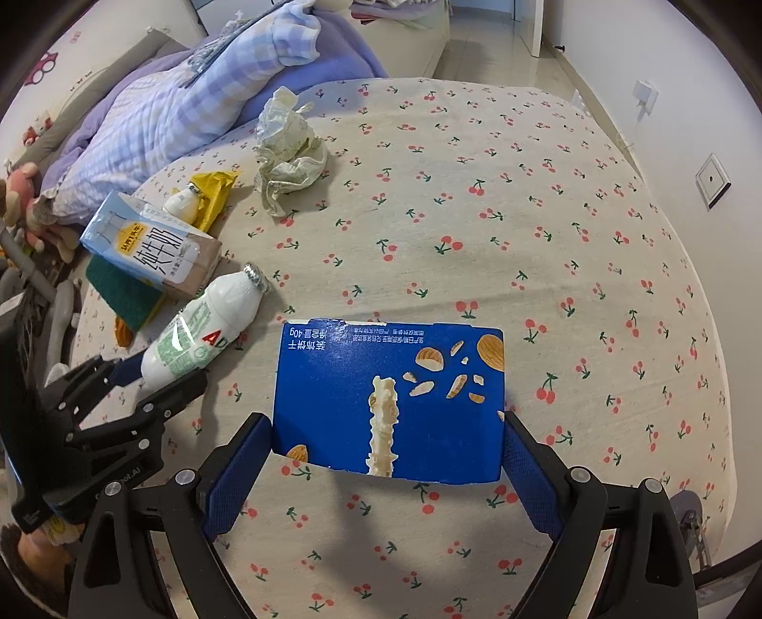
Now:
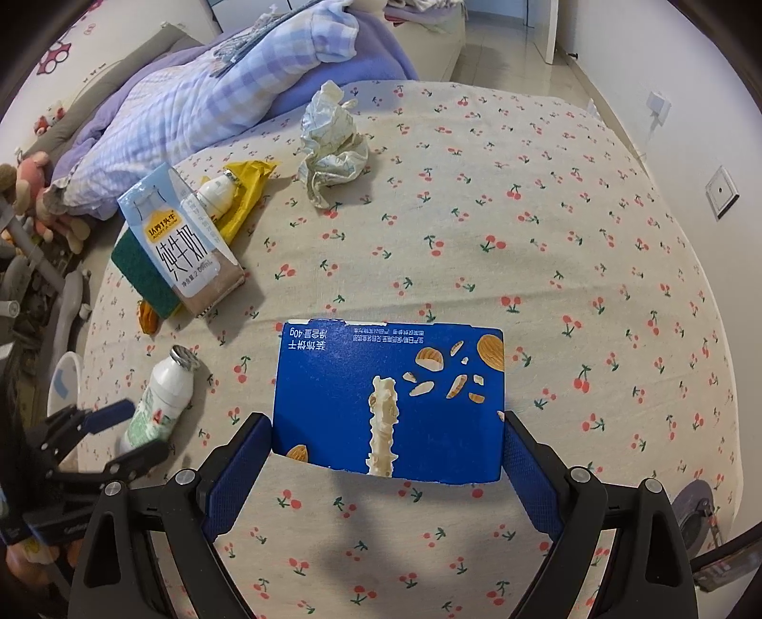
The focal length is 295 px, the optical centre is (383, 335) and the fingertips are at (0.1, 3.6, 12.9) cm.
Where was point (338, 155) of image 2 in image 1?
[292, 162]
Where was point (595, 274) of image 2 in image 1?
[565, 272]
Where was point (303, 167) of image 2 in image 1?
[258, 176]
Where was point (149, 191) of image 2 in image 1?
[108, 217]
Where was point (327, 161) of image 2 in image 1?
[280, 169]
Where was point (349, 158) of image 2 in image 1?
[302, 165]
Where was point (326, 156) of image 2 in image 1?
[279, 164]
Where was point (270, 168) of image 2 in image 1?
[232, 178]
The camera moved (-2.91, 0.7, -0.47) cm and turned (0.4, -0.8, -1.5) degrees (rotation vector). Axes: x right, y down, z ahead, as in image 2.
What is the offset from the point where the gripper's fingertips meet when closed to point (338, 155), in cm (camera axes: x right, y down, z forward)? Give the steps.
In image 1: (292, 162)
Lens distortion: too large to triangulate
Estimated depth ~ 20.2 cm
Right of the camera ~ -3.6 cm
Down from the camera ~ -14.4 cm
Offset = (right, down, depth) - fingertips = (-3.6, -14.4, 20.2) - (0.1, 3.6, 12.9) = (-3.7, -18.0, 7.3) cm
Between the fingers? no
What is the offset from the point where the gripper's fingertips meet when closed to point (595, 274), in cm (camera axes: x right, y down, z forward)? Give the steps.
In image 1: (565, 272)
Lens distortion: too large to triangulate
Estimated depth ~ 17.0 cm
Right of the camera ~ 15.4 cm
Down from the camera ~ -4.4 cm
Offset = (right, down, depth) - fingertips = (15.4, -4.4, 17.0) - (0.1, 3.6, 12.9) = (15.3, -8.0, 4.1) cm
Between the fingers? no
